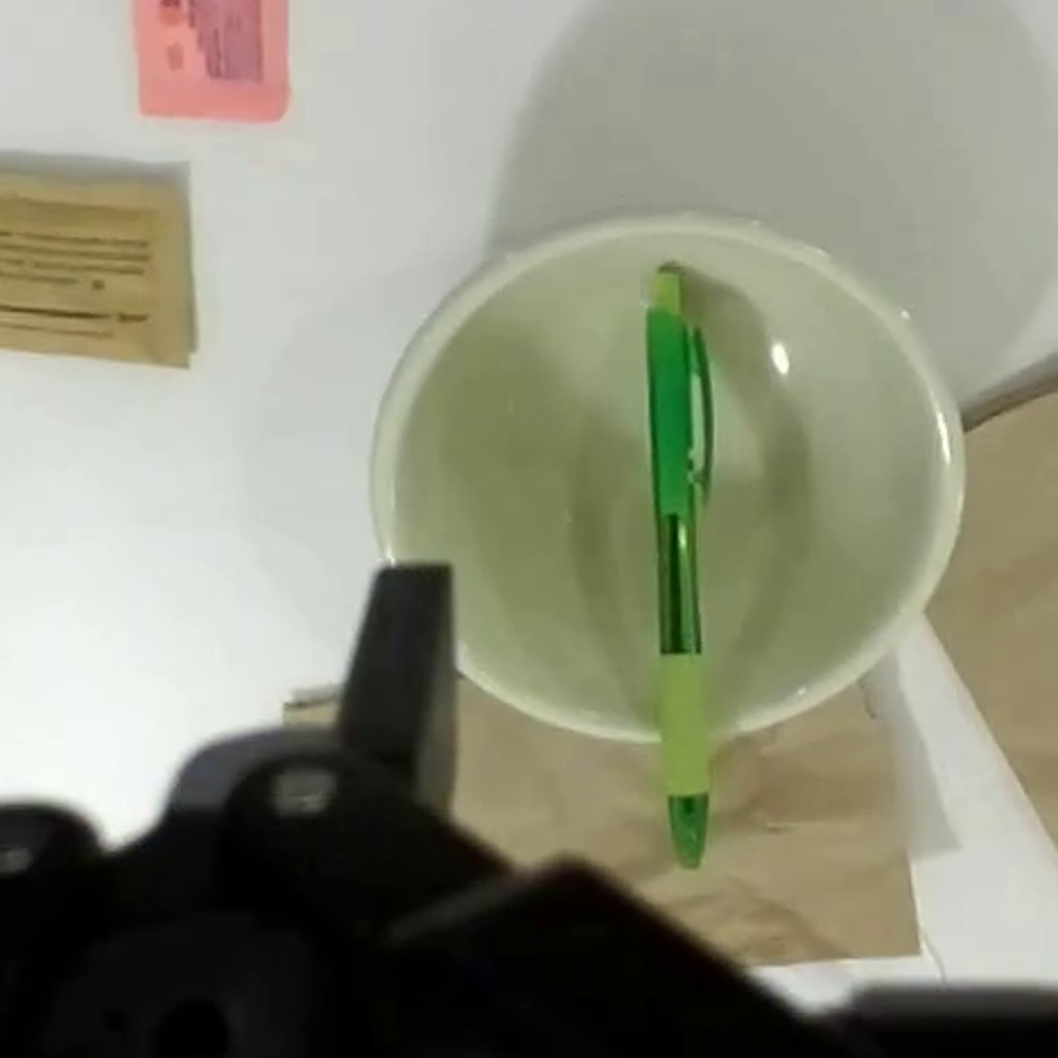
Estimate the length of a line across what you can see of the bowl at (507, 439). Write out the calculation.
True span ≈ 13.1 cm
Opposite edges: (374, 479), (961, 479)
Apparent span = 961 - 374 = 587 px
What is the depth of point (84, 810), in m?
0.472
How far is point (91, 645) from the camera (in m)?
0.449
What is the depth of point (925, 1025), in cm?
9.4
